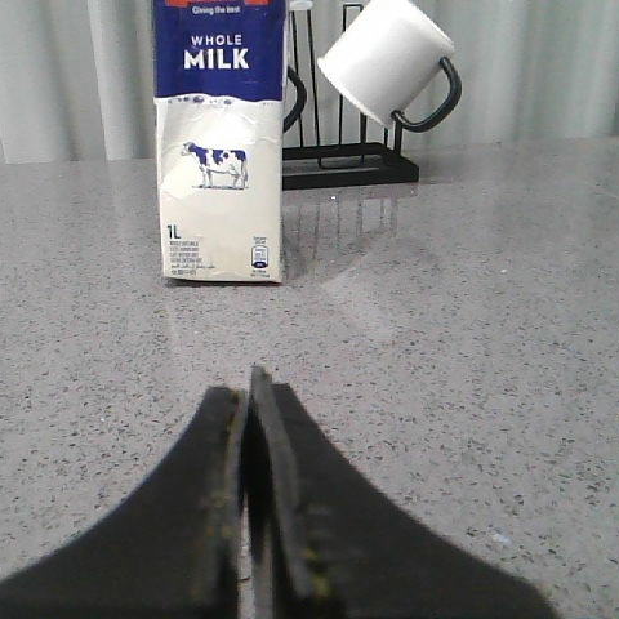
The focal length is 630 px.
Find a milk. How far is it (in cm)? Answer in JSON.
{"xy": [221, 63], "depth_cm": 34.2}
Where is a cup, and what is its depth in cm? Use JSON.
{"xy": [392, 48], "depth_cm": 52.9}
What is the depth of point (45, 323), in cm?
35.8
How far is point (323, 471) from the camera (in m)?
0.085
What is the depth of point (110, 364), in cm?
31.1
